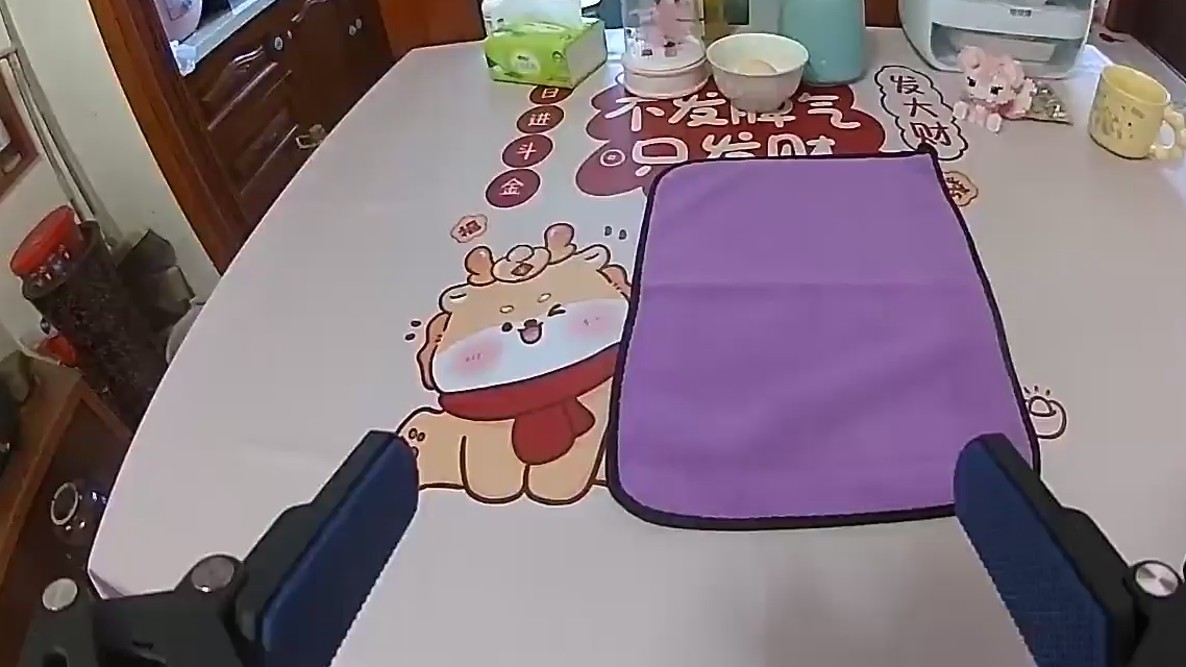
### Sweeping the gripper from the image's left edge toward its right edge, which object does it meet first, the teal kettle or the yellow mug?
the teal kettle

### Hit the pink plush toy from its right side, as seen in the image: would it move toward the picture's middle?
yes

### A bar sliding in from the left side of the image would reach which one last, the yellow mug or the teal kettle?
the yellow mug

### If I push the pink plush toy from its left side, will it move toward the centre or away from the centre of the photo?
away from the centre

